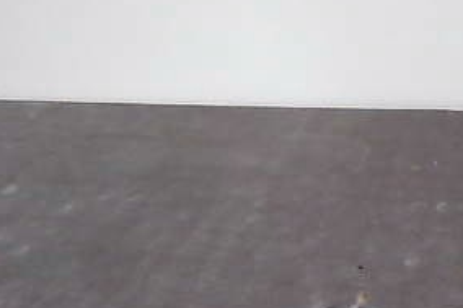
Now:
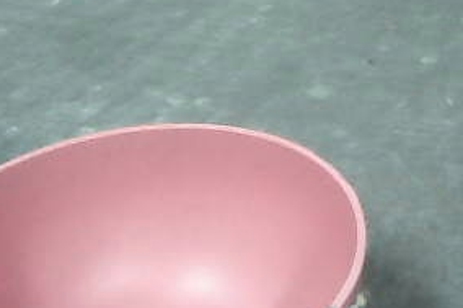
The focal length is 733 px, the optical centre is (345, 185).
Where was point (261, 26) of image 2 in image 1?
[259, 228]
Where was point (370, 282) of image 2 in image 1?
out of view
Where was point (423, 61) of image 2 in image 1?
[406, 263]
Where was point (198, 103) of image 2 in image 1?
out of view
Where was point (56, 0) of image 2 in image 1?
[69, 206]
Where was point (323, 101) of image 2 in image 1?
out of view
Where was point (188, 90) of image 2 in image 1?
out of view
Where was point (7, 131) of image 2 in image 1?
out of view
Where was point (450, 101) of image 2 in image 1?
out of view
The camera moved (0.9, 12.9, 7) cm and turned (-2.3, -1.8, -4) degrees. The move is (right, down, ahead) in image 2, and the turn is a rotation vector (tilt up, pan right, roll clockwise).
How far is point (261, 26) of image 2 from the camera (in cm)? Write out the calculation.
Same point in image 1: (259, 228)
Lens distortion: small
Corrected for the turn = (259, 228) rotated by (2.3, 1.8, 4) degrees = (281, 193)
Disparity in y = 193 − 26 = 167 px
Pixels from centre = 193 − 185 = 8 px
Depth = (focal length × move down − pixels from centre × move ahead) / disparity = (733 × 12.9 − 8 × 7) / 167 = (9455.7 − 56) / 167 = 9399.7 / 167 = 56.3 cm
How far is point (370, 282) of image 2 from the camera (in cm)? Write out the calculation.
Same point in image 1: out of view, so can't triangulate
Depth by eye ≈ 32.1 cm
